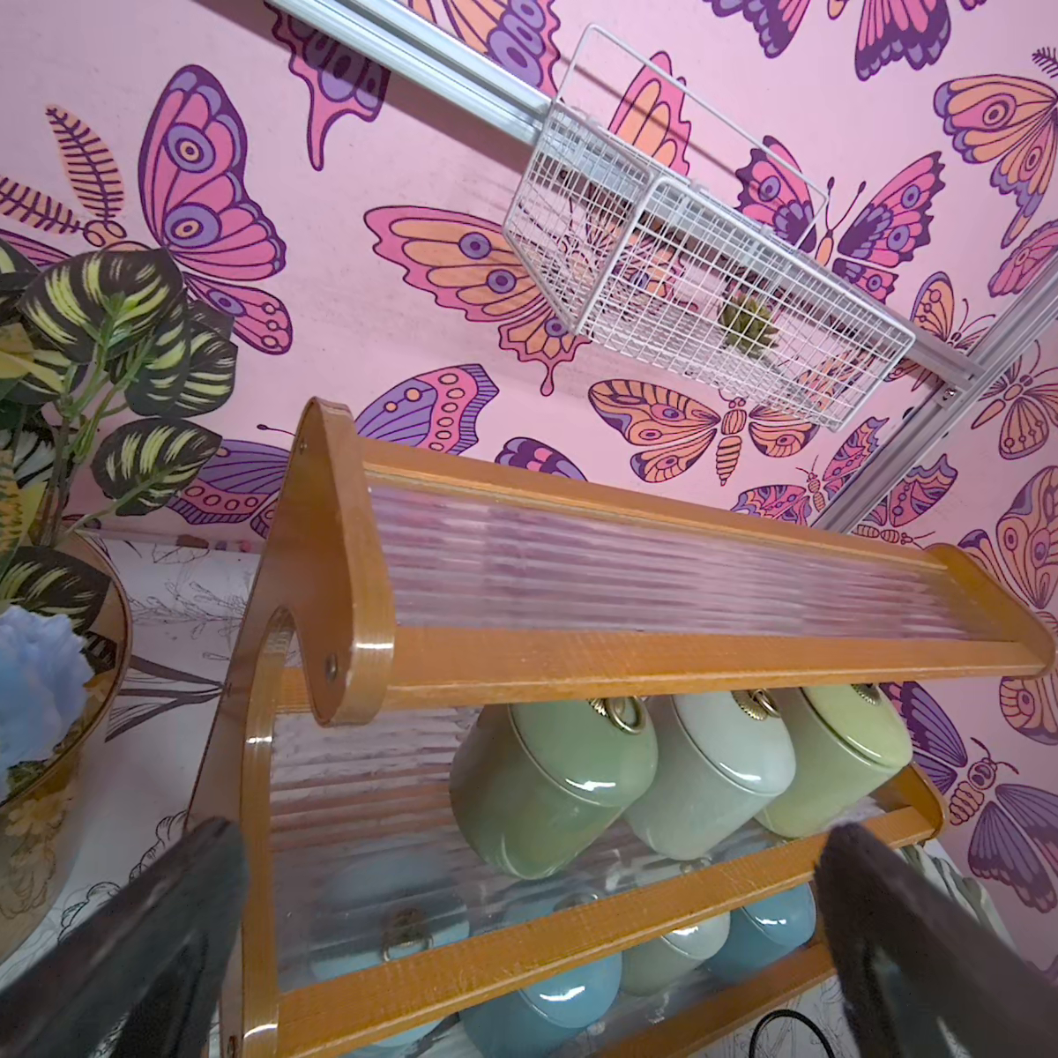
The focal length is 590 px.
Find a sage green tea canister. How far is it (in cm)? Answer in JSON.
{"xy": [555, 765], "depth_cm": 23.5}
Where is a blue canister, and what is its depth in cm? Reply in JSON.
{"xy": [772, 923], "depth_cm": 39.5}
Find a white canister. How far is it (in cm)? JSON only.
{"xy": [726, 751], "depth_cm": 28.3}
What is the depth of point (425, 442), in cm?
57.1
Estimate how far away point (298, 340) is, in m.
0.467
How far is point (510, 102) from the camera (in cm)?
38.7
